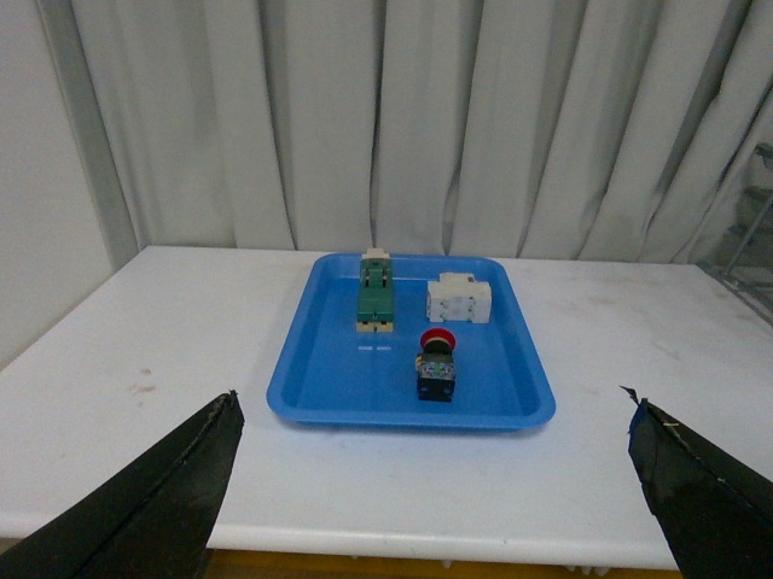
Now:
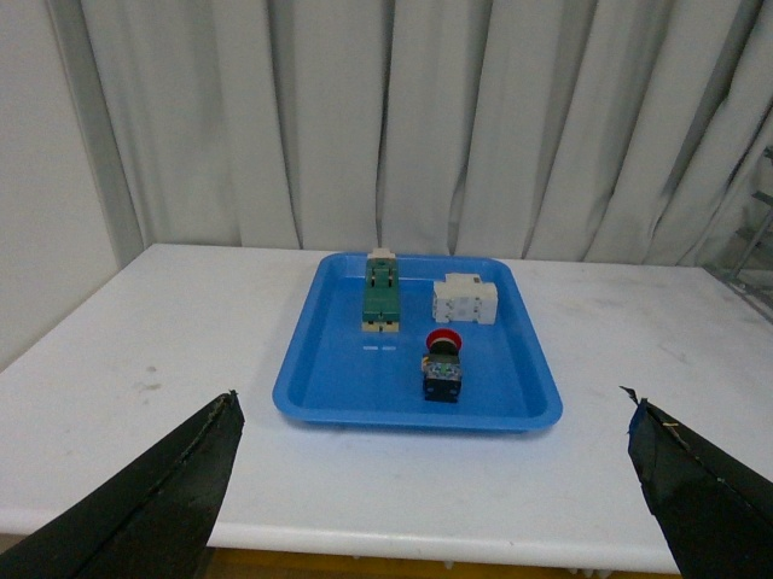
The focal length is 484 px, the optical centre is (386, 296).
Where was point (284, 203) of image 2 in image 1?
[278, 204]
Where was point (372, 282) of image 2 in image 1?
[366, 283]
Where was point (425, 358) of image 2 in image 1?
[419, 358]
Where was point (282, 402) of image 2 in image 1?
[276, 403]
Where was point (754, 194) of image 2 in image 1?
[746, 191]
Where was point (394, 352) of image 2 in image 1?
[388, 352]
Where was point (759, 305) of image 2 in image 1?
[751, 302]
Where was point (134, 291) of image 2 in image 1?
[129, 293]
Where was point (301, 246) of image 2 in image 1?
[296, 247]
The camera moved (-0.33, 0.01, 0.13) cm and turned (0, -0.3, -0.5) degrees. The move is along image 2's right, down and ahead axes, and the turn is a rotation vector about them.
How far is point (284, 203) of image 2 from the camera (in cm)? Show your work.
In image 1: (278, 204)
Lens distortion: small
Corrected for the turn = (278, 204) rotated by (0, 0.3, 0.5) degrees = (281, 203)
Parallax in x = 281 - 284 = -3 px, too small to triangulate
Estimated depth ≈ 69.9 cm
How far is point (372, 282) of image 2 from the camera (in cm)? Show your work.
In image 1: (366, 283)
Lens distortion: small
Corrected for the turn = (366, 283) rotated by (0, 0.3, 0.5) degrees = (369, 283)
Parallax in x = 369 - 372 = -3 px, too small to triangulate
Estimated depth ≈ 60.7 cm
